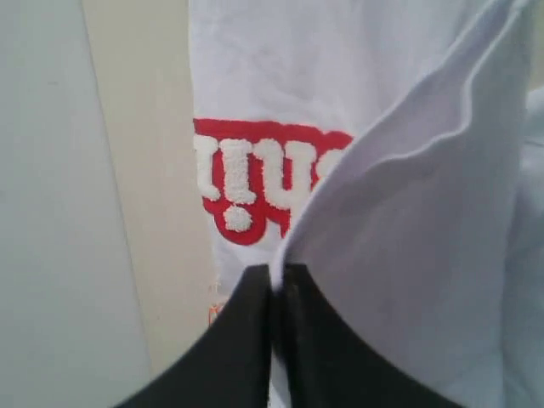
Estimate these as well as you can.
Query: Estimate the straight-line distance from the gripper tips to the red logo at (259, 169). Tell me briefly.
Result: The distance separating the red logo at (259, 169) from the fingertips is 6.1 in.
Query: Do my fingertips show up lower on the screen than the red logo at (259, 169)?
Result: Yes.
